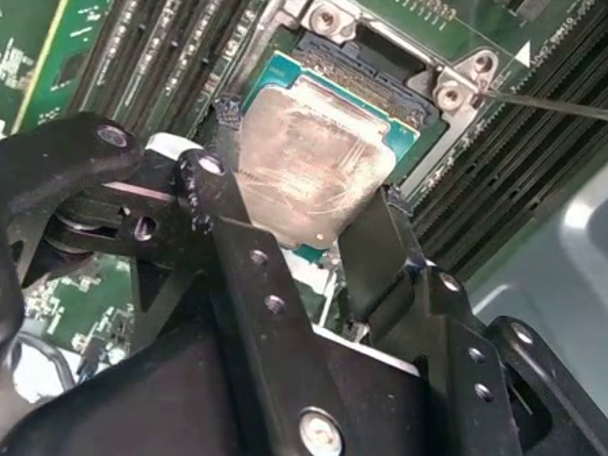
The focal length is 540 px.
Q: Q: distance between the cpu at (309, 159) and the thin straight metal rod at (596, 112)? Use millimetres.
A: 70
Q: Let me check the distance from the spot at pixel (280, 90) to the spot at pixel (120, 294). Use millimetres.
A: 124
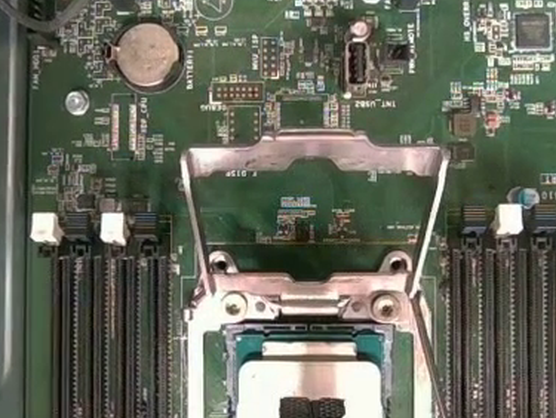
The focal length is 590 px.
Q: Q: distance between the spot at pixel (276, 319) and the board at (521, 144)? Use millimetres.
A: 95
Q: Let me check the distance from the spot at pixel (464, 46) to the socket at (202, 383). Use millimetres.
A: 135
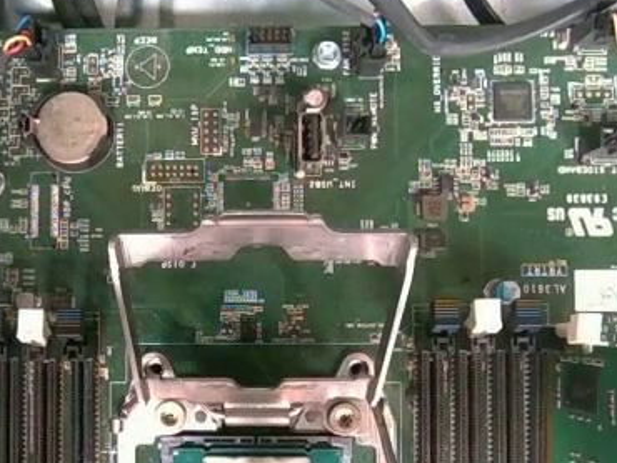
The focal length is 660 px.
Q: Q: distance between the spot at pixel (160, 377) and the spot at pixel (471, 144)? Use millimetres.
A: 107
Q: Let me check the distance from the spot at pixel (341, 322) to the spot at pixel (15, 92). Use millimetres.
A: 112
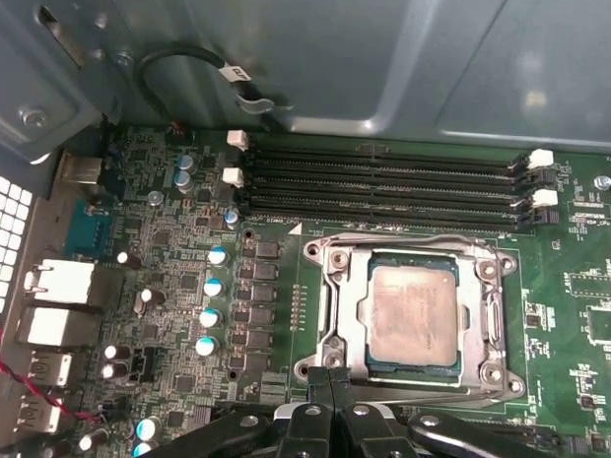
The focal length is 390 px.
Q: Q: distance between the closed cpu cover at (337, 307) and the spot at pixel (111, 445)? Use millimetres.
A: 116
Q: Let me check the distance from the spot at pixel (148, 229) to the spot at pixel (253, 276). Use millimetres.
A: 60
